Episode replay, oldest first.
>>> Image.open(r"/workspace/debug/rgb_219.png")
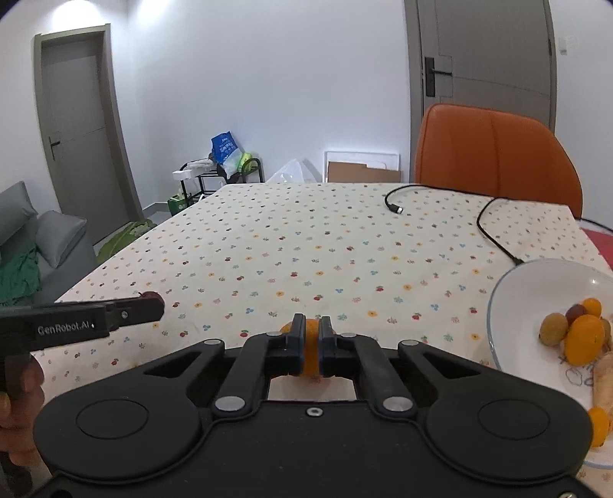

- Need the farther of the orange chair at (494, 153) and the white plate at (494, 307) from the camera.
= orange chair
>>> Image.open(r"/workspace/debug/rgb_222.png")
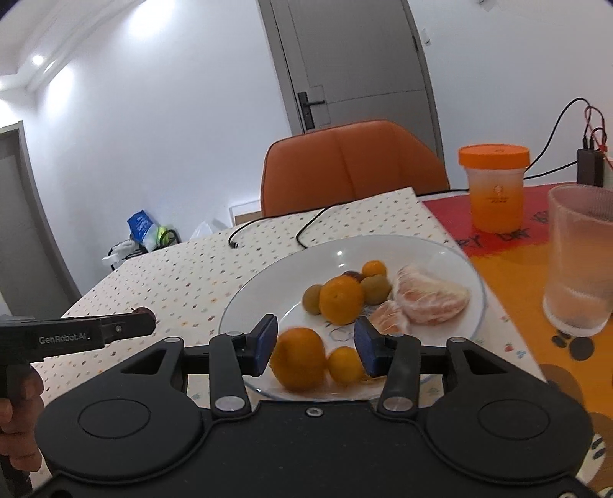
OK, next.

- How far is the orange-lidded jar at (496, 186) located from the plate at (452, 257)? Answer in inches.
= 6.0
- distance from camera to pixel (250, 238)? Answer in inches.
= 20.4
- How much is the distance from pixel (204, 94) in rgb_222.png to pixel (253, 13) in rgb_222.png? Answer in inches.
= 24.9
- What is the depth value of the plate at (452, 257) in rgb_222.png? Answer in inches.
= 9.1
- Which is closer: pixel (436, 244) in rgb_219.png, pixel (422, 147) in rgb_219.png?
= pixel (436, 244) in rgb_219.png
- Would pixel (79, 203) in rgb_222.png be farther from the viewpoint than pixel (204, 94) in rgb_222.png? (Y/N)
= Y
